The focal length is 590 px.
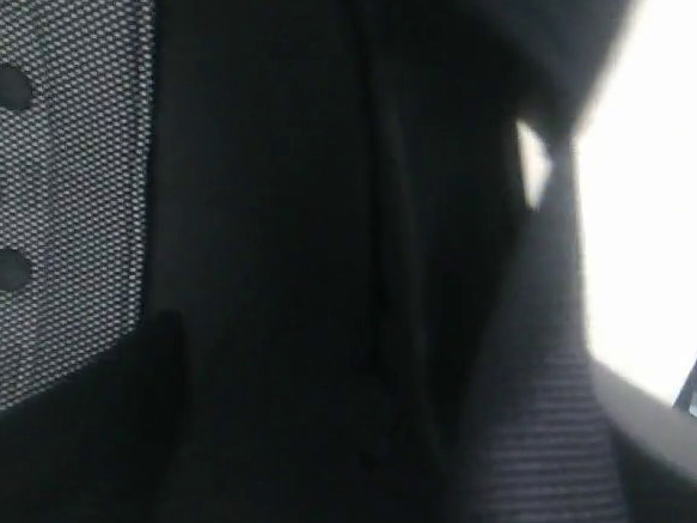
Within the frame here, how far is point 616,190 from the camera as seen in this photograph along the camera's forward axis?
0.21m

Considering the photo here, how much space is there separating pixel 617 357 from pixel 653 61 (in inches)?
4.09

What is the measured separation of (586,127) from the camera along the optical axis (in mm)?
202

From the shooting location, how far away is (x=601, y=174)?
205 millimetres

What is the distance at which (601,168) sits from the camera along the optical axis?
0.671ft

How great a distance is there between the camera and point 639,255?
0.691 feet

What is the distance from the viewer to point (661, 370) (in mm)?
217

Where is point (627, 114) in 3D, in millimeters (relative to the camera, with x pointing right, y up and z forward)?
(96, 51, 202)

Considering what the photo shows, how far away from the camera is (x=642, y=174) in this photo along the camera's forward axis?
8.11 inches

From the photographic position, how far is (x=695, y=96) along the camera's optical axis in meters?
0.20

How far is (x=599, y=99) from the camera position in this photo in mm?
201

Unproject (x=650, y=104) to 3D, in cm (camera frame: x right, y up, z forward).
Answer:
(10.4, 5.4, 20.2)

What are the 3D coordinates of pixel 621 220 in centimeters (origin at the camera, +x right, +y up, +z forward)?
(9.6, 1.4, 20.8)
